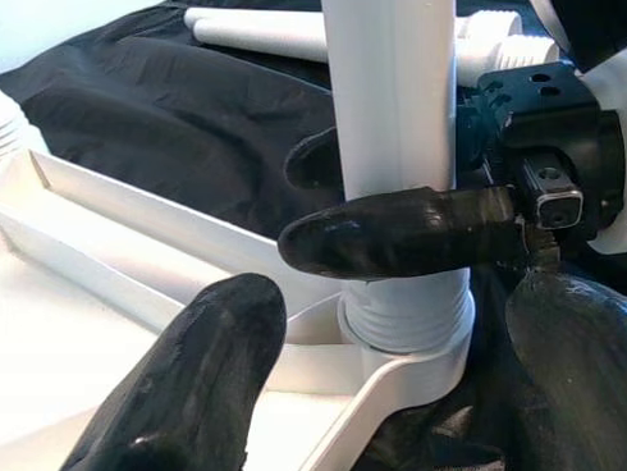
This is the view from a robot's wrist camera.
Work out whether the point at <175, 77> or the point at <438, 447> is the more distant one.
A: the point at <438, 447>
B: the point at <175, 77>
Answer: B
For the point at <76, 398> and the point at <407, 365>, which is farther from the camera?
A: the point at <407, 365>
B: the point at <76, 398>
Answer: B
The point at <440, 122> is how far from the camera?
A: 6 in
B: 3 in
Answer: A
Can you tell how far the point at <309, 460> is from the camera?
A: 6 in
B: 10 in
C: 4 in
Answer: A
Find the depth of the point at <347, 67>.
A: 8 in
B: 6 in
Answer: B
